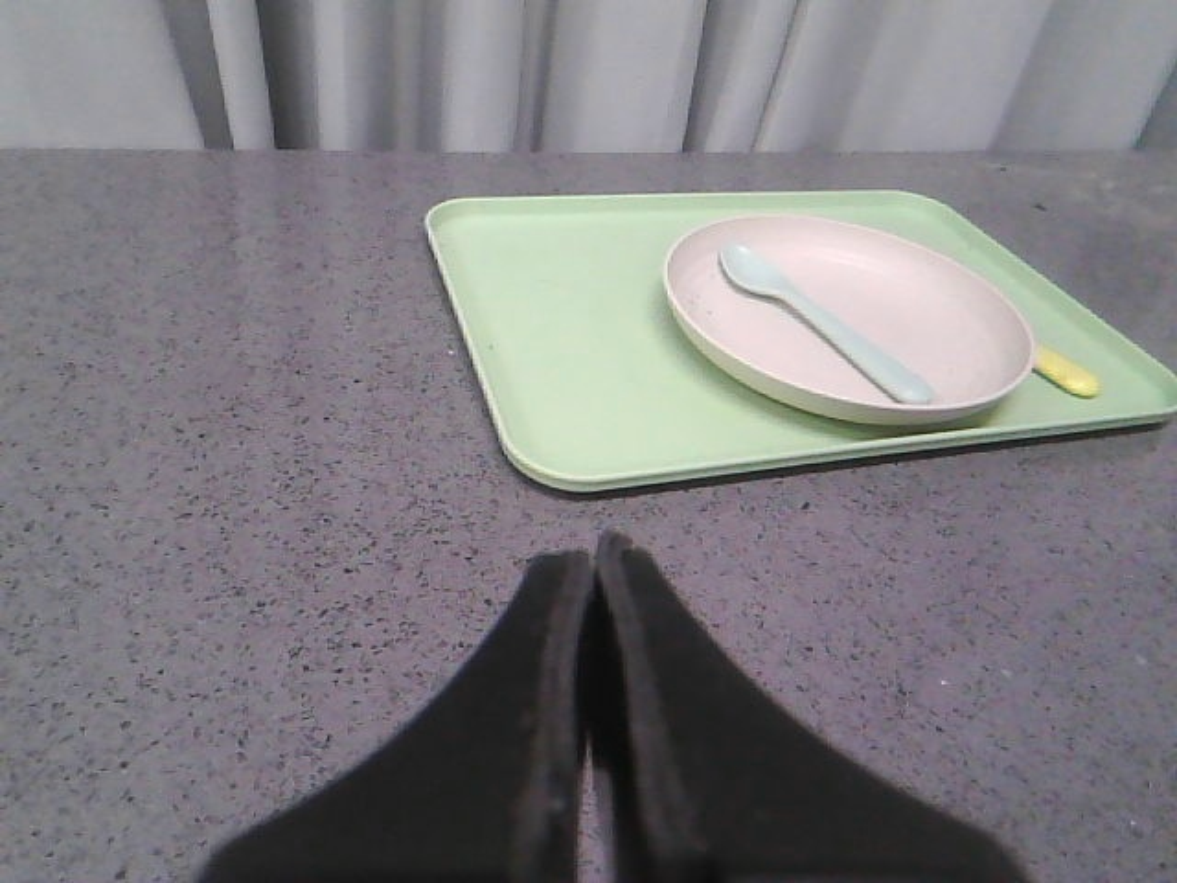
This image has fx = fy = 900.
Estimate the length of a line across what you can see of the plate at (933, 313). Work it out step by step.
True size ~ 19.1 cm
Edges: (664, 280), (1032, 362)
Size in the image = sqrt((1032 - 664)**2 + (362 - 280)**2) = 377 px
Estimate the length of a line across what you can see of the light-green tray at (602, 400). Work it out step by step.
True size ~ 37.5 cm
Edges: (468, 345), (1117, 331)
Size in the image = sqrt((1117 - 468)**2 + (345 - 331)**2) = 649 px
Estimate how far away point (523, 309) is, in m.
0.487
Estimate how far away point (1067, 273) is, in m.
0.610
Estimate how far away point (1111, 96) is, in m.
0.823
